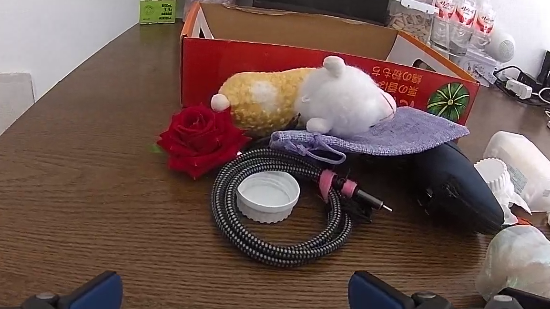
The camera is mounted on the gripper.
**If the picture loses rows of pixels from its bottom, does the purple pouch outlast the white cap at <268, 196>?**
Yes

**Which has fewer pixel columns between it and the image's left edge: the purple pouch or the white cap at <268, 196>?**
The white cap

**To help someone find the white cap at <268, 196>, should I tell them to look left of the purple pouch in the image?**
Yes

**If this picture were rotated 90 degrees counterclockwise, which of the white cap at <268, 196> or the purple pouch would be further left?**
The purple pouch

